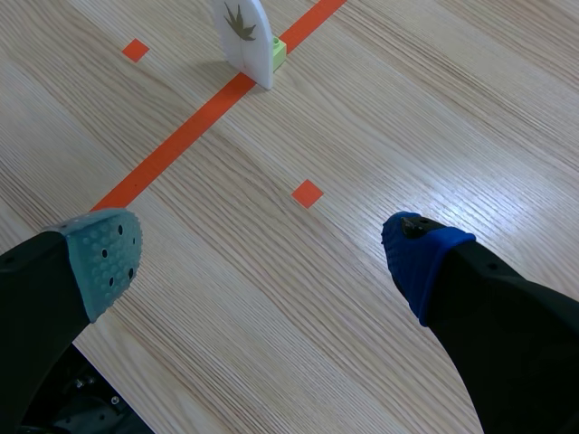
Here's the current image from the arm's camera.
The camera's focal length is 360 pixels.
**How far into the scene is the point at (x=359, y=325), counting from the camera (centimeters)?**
approximately 27.4 centimeters

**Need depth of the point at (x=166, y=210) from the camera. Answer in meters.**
approximately 0.294 meters

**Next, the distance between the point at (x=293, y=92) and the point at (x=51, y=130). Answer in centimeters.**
approximately 22.0 centimeters

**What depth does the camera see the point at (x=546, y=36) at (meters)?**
approximately 0.350 meters

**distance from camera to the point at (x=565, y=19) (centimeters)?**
approximately 35.6 centimeters

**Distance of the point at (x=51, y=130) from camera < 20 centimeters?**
no

